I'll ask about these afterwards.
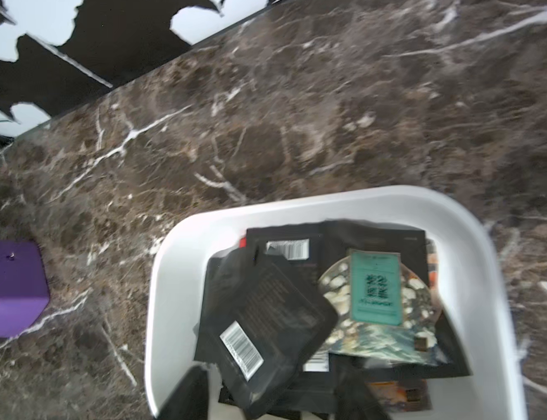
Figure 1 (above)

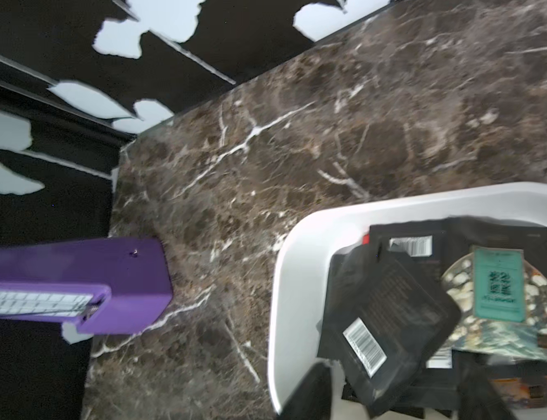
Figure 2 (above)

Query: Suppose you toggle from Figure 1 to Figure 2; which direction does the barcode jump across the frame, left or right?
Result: Right
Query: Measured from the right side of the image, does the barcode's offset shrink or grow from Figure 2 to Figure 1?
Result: Grow
